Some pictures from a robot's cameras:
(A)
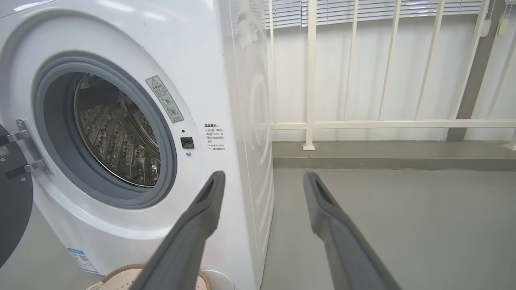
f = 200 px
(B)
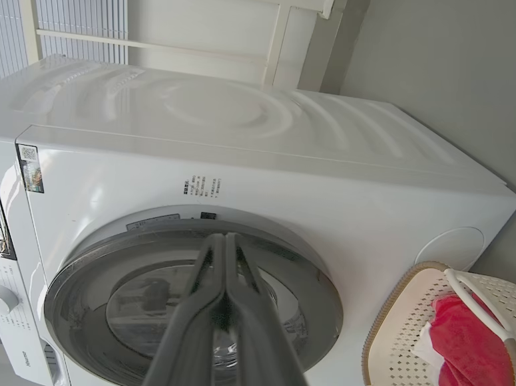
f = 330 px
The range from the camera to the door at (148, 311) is 54 centimetres.
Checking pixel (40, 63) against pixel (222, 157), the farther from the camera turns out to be pixel (40, 63).
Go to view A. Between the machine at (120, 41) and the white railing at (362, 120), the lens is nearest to the machine.
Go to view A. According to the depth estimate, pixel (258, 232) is 50 centimetres from the camera.
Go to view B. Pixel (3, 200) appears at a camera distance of 40 centimetres.
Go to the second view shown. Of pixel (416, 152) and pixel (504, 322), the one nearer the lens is pixel (504, 322).
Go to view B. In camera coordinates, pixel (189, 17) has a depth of 110 centimetres.
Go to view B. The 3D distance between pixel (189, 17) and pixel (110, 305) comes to 100 centimetres.
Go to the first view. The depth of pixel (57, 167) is 46 centimetres.
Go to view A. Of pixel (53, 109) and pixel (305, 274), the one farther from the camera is pixel (305, 274).
